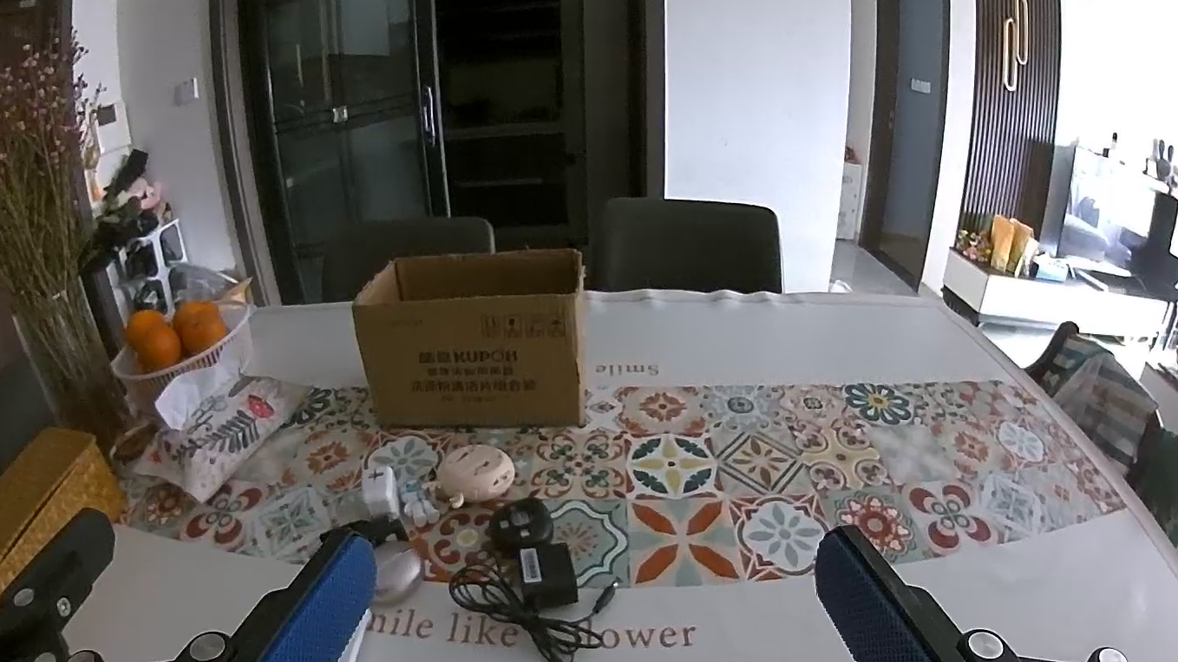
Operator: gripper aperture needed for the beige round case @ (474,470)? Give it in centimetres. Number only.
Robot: 7
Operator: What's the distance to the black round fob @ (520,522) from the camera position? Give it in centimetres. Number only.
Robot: 42
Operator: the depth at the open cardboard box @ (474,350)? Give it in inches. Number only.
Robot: 21
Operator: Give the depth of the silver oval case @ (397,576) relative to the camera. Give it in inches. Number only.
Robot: 15
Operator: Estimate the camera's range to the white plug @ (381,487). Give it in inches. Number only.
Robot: 17
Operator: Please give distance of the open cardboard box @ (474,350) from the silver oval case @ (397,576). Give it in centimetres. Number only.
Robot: 24
